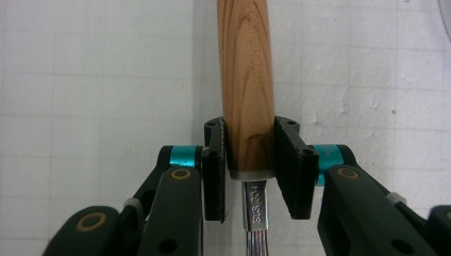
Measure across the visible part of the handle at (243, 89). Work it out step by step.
Actual span ≈ 1.7 cm
Edge pixels: (223, 91), (271, 88)
Span in pixels = √((271 - 223)² + (91 - 88)²) = 48 px
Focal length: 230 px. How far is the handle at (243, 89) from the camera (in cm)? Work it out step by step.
Distance = focal length × actual span / span in pixels = 230 × 1.7 / 48 = 8.1 cm
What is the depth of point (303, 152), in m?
0.069
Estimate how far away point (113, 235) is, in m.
0.046
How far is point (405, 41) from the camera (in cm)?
12.5
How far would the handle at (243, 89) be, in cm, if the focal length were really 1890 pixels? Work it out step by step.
Distance = focal length × actual span / span in pixels = 1890 × 1.7 / 48 = 66.9 cm
